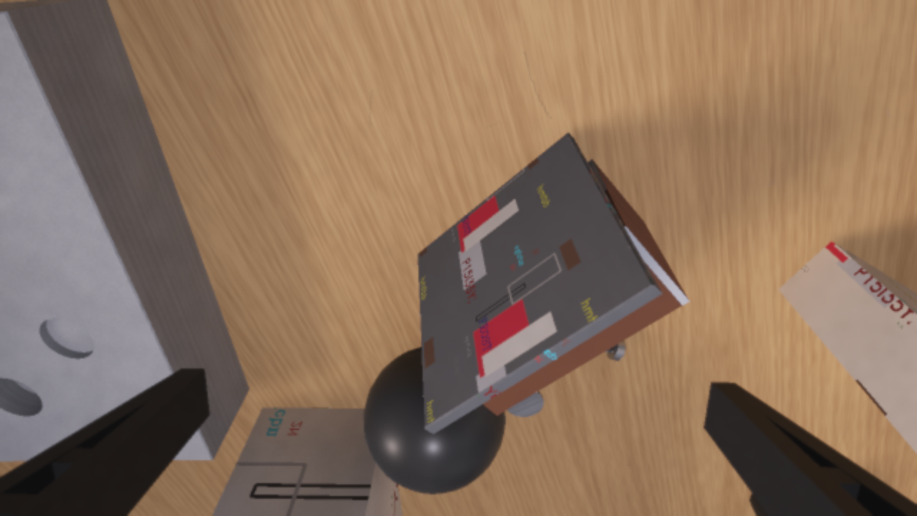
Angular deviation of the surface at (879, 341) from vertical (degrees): 0°
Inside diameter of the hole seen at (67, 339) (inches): 0.7 inches
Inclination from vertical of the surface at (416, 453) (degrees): 67°
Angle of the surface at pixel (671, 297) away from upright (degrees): 89°
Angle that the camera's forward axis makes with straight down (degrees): 31°
